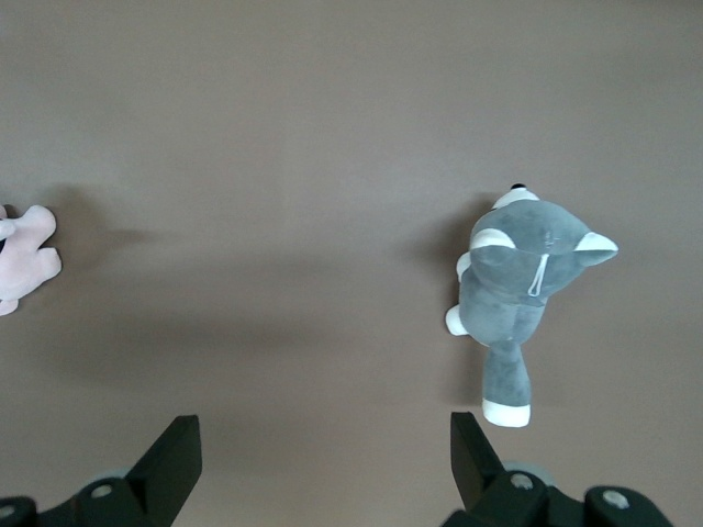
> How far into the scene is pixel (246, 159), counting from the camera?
553 millimeters
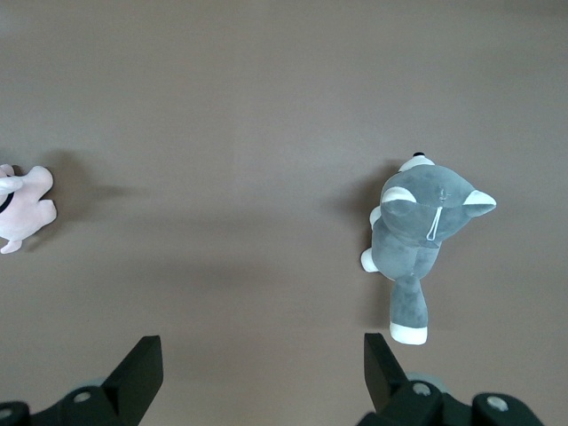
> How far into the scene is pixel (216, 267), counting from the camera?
586 millimeters
